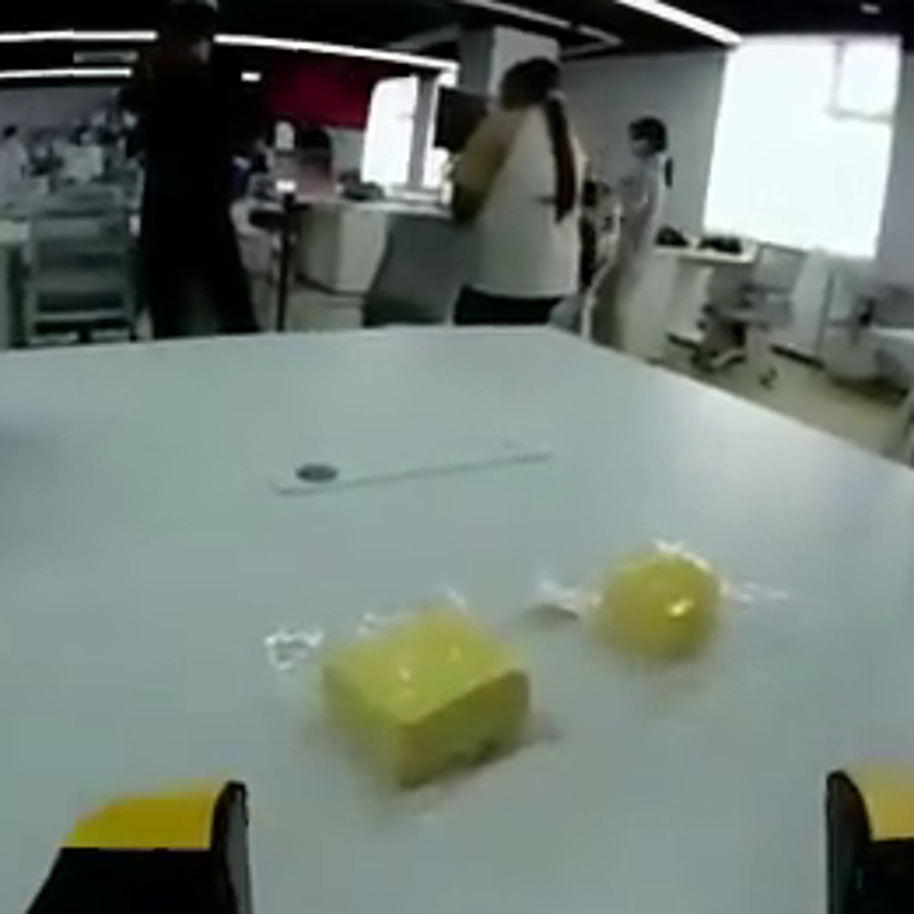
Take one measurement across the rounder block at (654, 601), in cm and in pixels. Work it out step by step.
Actual span ≈ 7.7 cm
Endpoints: (608, 578), (711, 630)
Apparent span = √((711 - 608)² + (630 - 578)²) = 115 px
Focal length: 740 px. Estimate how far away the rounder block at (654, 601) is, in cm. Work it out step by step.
Distance from the camera = focal length × actual span / apparent span = 740 × 7.7 / 115 = 49.5 cm
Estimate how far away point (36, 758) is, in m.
0.286
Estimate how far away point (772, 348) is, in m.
5.054
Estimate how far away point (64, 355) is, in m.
0.933
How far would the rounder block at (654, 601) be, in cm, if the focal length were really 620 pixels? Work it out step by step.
Distance from the camera = focal length × actual span / apparent span = 620 × 7.7 / 115 = 41.5 cm
